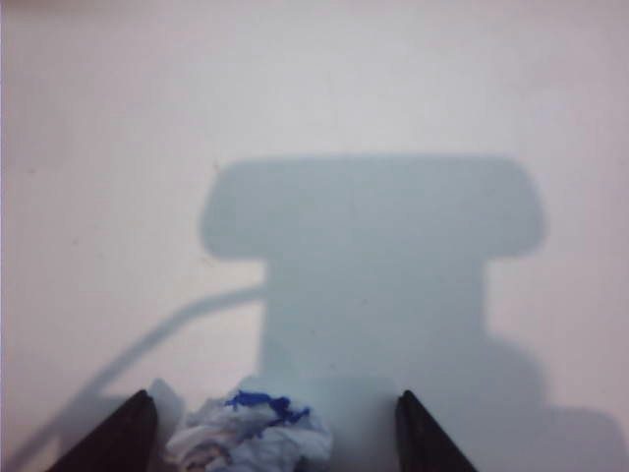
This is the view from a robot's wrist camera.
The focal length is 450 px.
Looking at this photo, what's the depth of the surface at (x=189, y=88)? Roughly 11.5 cm.
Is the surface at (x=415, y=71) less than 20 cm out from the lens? Yes.
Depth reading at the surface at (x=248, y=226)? Roughly 11.2 cm.
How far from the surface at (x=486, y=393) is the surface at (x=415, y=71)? Roughly 8.0 cm.
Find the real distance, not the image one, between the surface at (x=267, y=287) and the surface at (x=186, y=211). Roughly 2.8 cm.
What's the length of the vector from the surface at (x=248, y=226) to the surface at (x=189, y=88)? Roughly 3.9 cm.
